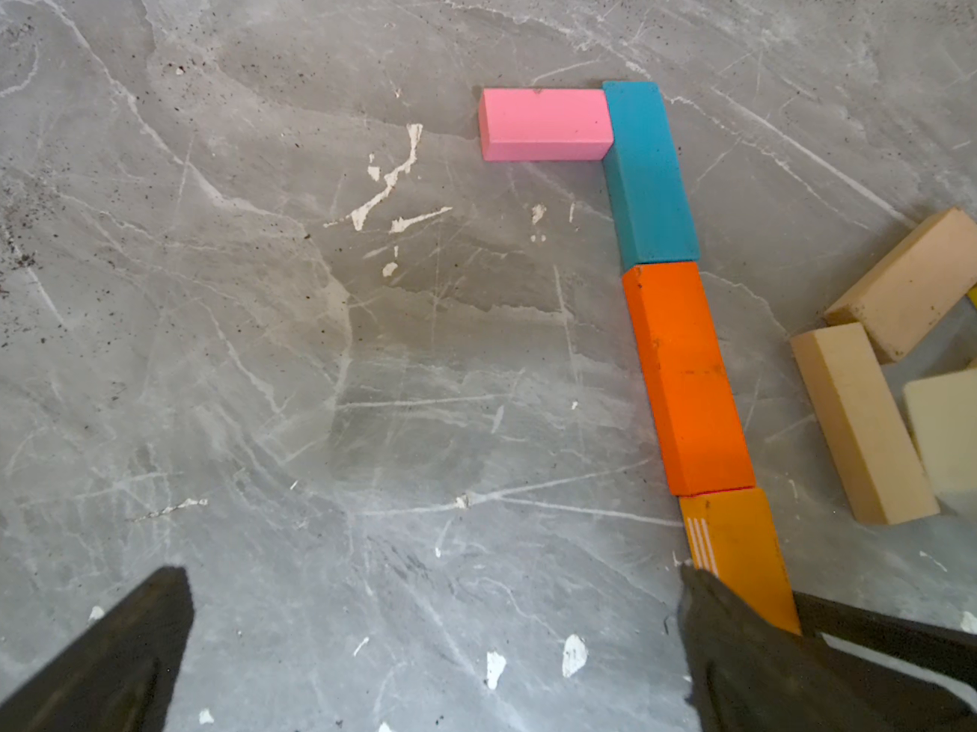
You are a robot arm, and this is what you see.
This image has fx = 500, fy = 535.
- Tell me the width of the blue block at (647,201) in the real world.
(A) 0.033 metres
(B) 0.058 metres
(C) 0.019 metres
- A
